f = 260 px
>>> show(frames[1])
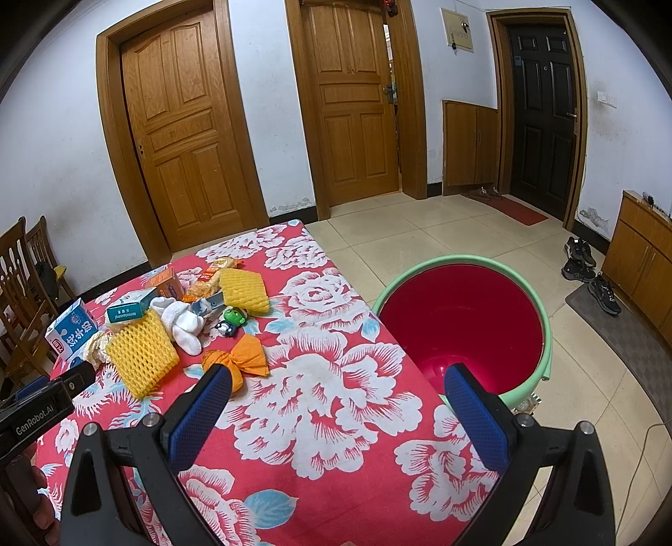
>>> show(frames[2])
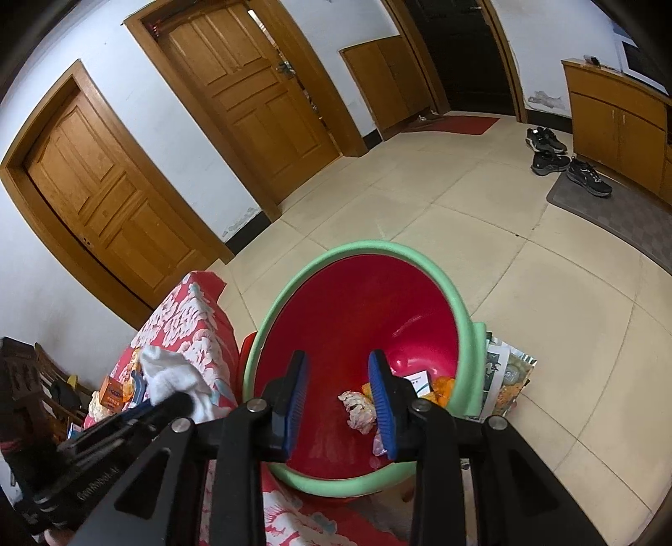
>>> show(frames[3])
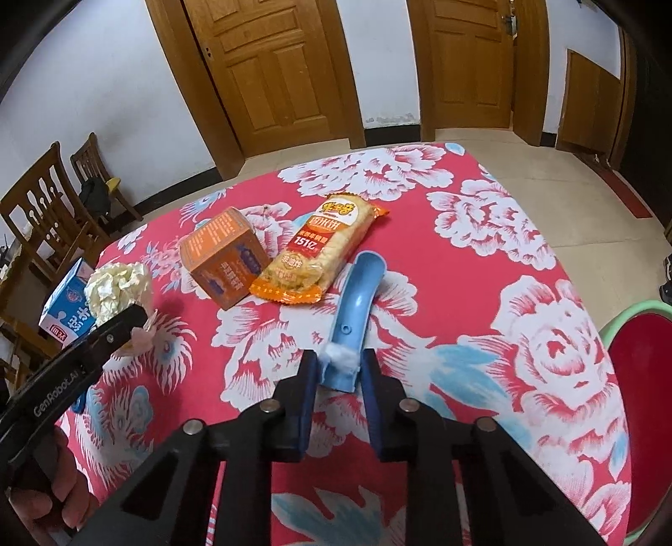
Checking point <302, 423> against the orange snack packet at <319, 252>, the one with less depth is point <302, 423>.
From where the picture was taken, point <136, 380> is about 15 cm away.
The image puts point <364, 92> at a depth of 111 cm.
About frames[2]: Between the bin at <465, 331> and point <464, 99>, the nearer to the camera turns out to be the bin at <465, 331>.
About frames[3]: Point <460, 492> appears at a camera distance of 8 cm.
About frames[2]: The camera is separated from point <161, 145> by 111 cm.
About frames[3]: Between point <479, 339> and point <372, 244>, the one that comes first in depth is point <479, 339>.
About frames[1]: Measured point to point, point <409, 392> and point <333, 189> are 202 cm apart.
